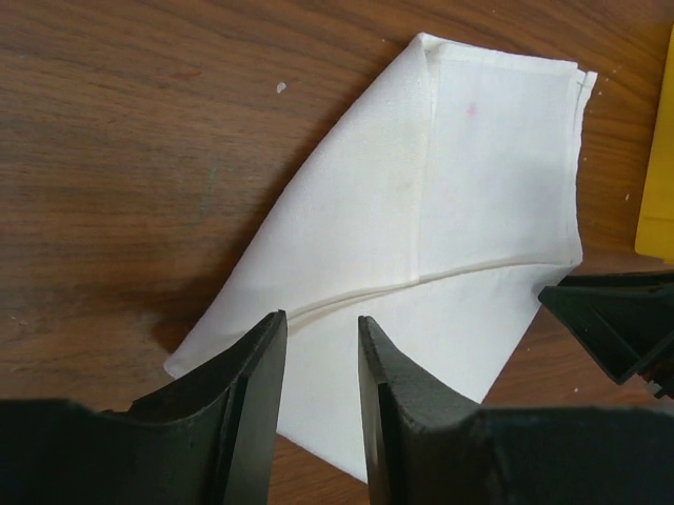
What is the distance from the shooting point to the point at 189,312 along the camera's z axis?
199 millimetres

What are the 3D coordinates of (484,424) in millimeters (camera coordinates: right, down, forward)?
(11, 13, 32)

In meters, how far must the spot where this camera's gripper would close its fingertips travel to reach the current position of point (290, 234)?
0.074

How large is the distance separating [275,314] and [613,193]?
36.6cm

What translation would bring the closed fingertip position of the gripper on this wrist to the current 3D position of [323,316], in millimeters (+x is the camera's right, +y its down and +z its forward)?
(-3, 9, 81)

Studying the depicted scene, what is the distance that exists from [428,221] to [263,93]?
0.128m

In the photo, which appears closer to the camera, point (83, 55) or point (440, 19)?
point (83, 55)

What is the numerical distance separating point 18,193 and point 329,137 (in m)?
0.136

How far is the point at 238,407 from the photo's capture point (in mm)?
79

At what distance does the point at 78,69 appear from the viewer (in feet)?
0.528

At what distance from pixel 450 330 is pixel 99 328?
0.215 metres

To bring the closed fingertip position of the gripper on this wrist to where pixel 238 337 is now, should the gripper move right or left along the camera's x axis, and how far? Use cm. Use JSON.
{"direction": "left", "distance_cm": 4.2}

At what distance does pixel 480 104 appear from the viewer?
0.885ft

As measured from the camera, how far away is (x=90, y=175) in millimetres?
169

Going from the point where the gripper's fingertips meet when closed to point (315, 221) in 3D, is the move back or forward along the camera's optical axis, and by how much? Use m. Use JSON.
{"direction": "forward", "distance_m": 0.069}

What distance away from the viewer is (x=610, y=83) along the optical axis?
34.3 cm

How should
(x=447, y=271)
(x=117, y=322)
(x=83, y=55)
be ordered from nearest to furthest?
(x=83, y=55) → (x=117, y=322) → (x=447, y=271)

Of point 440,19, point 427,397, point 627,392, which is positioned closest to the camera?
point 427,397

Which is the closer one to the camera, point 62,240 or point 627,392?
point 62,240

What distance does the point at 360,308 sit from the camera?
242 millimetres

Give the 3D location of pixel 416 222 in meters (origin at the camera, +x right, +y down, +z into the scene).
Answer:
(0.046, -0.021, 0.259)

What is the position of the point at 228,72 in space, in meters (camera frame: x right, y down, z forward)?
(-0.054, -0.085, 0.189)

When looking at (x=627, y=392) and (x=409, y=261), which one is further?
(x=627, y=392)

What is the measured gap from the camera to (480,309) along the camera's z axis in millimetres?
305

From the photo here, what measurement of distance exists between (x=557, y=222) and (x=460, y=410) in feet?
1.038

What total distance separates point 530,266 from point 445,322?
9.7 centimetres

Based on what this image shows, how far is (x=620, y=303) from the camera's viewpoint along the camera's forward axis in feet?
0.884
